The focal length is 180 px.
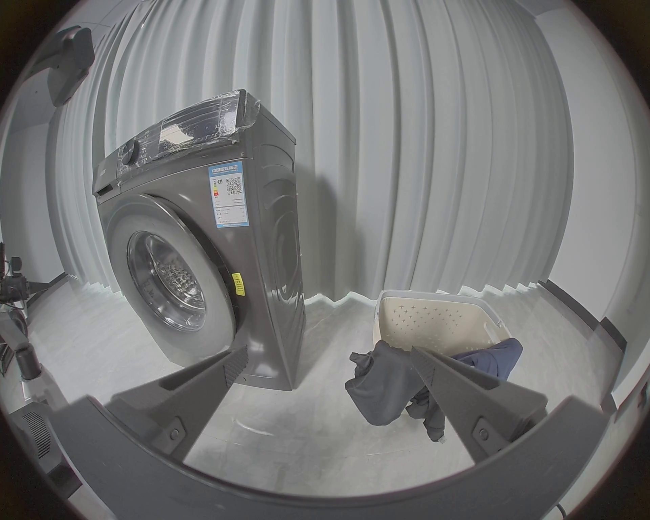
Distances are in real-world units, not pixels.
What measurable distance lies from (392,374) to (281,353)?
0.961ft

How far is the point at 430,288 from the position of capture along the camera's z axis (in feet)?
3.241

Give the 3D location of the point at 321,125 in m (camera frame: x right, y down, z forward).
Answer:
(-0.016, -0.617, 0.687)

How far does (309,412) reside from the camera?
1.566ft

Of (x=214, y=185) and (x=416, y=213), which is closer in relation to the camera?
(x=214, y=185)

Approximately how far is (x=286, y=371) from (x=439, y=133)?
1.220 metres

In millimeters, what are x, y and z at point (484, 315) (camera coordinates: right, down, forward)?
(504, 177, 424)

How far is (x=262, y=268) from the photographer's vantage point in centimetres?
33.6

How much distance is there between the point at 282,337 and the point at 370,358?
0.236m

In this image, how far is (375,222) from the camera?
2.785ft

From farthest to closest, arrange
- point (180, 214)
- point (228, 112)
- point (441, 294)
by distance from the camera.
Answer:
point (441, 294), point (180, 214), point (228, 112)

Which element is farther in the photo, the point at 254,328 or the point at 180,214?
the point at 254,328

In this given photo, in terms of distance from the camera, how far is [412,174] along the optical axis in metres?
0.747

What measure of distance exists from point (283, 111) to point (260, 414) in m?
1.192

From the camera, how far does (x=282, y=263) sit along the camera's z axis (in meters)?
0.461

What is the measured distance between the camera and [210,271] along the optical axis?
28.1 cm

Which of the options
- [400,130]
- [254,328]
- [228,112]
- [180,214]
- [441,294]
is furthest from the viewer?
[400,130]

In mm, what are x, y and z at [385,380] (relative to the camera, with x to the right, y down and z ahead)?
(129, 256, 318)

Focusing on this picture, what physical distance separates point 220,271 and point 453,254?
117.3cm

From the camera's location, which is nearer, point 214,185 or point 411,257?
point 214,185

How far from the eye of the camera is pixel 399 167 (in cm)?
77.3

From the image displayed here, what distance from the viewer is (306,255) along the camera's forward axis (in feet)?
3.032

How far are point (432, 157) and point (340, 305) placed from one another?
37.48 inches
